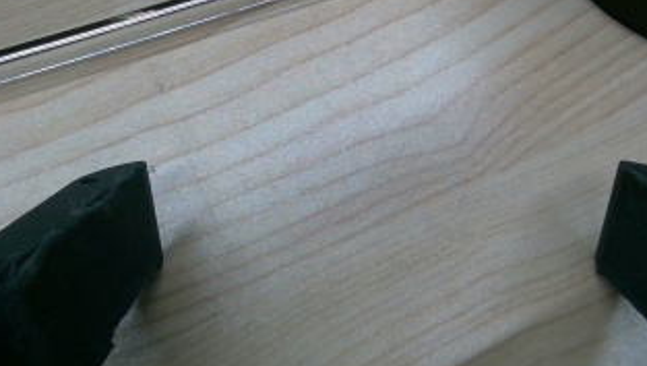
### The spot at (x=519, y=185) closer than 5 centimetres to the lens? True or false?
false

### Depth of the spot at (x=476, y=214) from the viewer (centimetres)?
10.2

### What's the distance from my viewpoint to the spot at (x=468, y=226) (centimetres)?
10.1

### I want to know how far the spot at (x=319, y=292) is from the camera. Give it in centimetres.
9.6

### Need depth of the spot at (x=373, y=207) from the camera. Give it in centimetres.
10.3

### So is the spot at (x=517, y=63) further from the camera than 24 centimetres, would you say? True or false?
false

